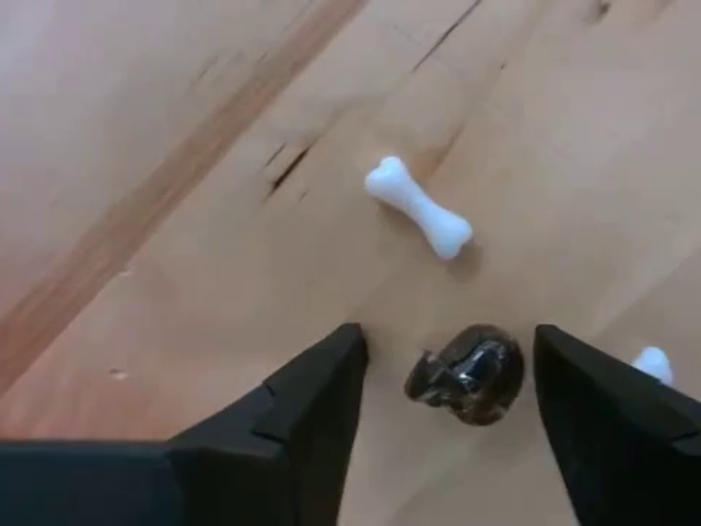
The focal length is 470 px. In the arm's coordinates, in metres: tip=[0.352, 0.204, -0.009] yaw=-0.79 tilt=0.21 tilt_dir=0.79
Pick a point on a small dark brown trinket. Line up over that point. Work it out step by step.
Small dark brown trinket: pixel (466, 374)
Where the gripper would land: (454, 349)
Error right in the picture: about 0.001 m
Error up in the picture: about -0.001 m
Picture right, in the arm's axes = (cos(yaw), sin(yaw)) = (cos(-0.79), sin(-0.79)) = (0.704, -0.710)
Picture up, in the arm's axes = (-sin(yaw), cos(yaw)) = (0.710, 0.704)
Move = error right * picture right + error up * picture up = 0.001 * (0.704, -0.710) + (-0.001) * (0.710, 0.704) = (0.000, -0.001) m
Target = tip + move = (0.352, 0.204) + (0.000, -0.001) = (0.352, 0.203) m
Distance to move = sqrt(0.000^2 + (-0.001)^2) = 0.001 m
Already lined up (within 0.02 m)? 0.001 < 0.02, so yes
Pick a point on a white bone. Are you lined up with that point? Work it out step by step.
White bone: pixel (418, 206)
Where the gripper would land: (454, 349)
Error right in the picture: about -0.009 m
Error up in the picture: about 0.032 m
Picture right, in the arm's axes = (cos(yaw), sin(yaw)) = (cos(-0.79), sin(-0.79)) = (0.704, -0.710)
Picture up, in the arm's axes = (-sin(yaw), cos(yaw)) = (0.710, 0.704)
Move = error right * picture right + error up * picture up = -0.009 * (0.704, -0.710) + 0.032 * (0.710, 0.704) = (0.016, 0.029) m
Target = tip + move = (0.352, 0.204) + (0.016, 0.029) = (0.368, 0.233) m
Distance to move = sqrt(0.016^2 + 0.029^2) = 0.033 m
Lined up (within 0.02 m)? 0.033 >= 0.02, so no
